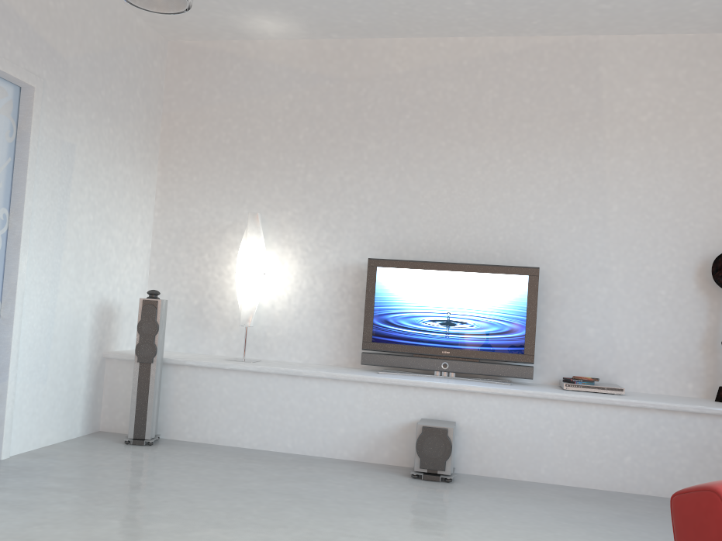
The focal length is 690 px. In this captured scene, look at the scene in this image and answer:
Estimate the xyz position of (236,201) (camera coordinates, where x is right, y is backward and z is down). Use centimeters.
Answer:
(-111, -614, -61)

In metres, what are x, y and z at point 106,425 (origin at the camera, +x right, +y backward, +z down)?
(-2.08, -5.58, 1.27)

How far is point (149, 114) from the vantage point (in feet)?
20.0

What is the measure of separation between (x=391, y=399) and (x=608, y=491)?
1642 mm

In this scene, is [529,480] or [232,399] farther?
[232,399]

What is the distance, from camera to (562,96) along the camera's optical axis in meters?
5.67

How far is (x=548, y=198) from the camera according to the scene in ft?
18.5

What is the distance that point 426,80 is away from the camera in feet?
19.3

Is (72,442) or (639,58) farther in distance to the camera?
(639,58)

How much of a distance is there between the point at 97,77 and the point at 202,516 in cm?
348

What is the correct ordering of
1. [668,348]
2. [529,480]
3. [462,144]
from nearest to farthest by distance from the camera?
[529,480] → [668,348] → [462,144]

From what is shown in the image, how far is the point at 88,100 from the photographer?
17.0 feet

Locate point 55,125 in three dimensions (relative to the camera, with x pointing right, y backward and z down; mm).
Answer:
(-2155, -4822, -1020)

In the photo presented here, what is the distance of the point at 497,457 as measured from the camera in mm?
4983

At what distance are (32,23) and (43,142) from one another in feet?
2.53

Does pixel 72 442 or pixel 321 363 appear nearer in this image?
pixel 72 442

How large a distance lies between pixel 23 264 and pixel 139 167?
5.64 ft

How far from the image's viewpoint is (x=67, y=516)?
3.41 m

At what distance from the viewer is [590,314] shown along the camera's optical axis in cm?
551

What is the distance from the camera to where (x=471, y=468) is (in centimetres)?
501

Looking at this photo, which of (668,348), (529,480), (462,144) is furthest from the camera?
(462,144)

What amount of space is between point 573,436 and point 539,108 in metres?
2.63

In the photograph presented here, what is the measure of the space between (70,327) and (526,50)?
13.9 ft
